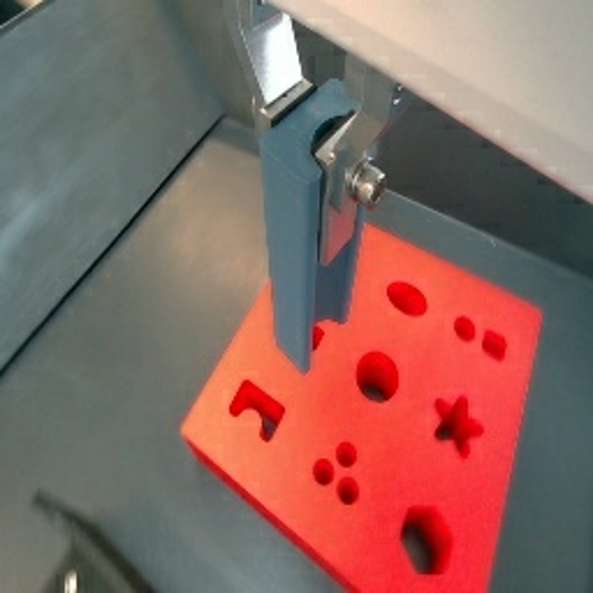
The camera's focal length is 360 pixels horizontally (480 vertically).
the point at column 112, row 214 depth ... 18 inches.
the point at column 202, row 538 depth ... 12 inches.
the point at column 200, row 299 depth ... 16 inches.
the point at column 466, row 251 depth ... 16 inches.
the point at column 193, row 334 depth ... 15 inches.
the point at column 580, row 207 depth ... 14 inches.
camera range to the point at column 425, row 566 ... 11 inches.
